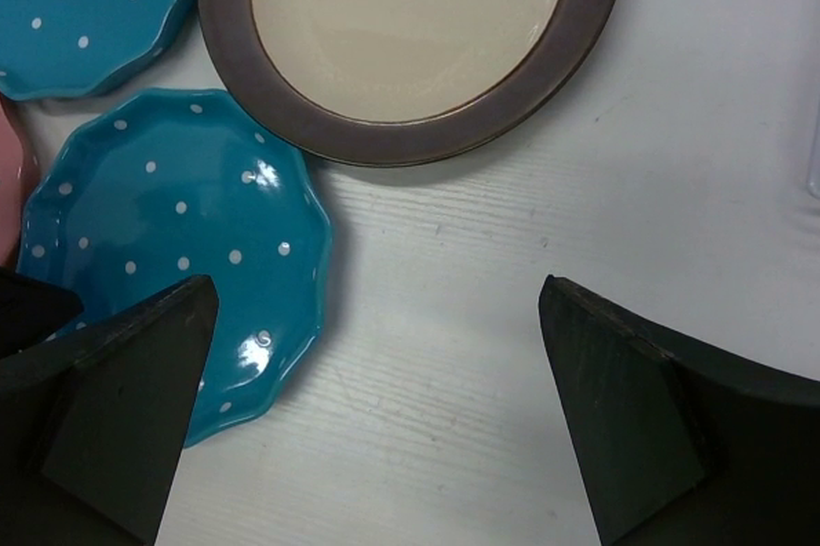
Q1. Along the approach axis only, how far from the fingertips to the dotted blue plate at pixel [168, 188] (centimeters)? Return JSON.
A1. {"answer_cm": 13.8}

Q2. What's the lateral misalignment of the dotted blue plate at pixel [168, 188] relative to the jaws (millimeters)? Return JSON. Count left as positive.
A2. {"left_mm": 122}

